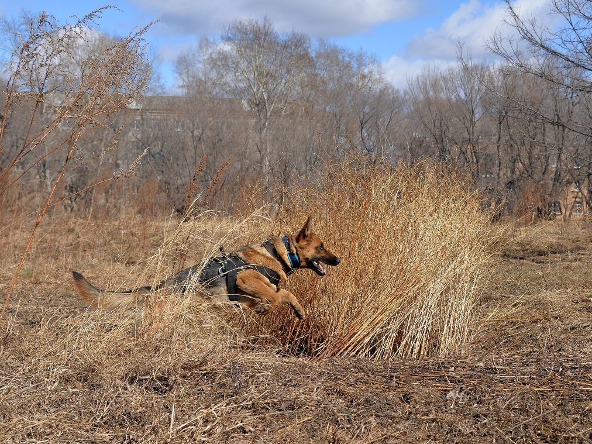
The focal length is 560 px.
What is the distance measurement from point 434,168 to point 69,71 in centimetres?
364

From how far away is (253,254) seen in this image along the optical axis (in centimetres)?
508

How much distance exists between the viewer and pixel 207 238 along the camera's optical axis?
471 cm

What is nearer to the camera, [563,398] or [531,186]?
[563,398]

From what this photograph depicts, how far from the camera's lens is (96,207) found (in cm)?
1181

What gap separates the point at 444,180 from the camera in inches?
232

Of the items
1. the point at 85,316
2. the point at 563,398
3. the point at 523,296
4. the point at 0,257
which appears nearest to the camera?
the point at 563,398

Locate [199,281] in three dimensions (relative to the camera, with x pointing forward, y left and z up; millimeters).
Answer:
(4736, 808, -496)

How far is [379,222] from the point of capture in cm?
484

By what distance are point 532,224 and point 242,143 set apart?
9333 millimetres

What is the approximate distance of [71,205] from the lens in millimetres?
12586

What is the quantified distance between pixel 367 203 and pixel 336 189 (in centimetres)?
35

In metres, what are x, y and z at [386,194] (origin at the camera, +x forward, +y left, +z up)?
(5.08, -0.82, 0.25)

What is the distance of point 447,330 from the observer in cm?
483

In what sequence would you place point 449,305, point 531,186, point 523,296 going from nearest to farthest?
point 449,305 < point 523,296 < point 531,186

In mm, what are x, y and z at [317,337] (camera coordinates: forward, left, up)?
(4745, -185, -975)

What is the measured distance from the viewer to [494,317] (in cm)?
585

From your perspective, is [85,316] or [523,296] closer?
[85,316]

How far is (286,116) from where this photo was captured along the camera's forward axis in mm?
25987

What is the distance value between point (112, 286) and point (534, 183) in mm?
14516

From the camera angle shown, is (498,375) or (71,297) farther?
(71,297)

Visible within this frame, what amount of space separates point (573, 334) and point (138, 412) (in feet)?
13.1

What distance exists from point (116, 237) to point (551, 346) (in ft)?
31.8
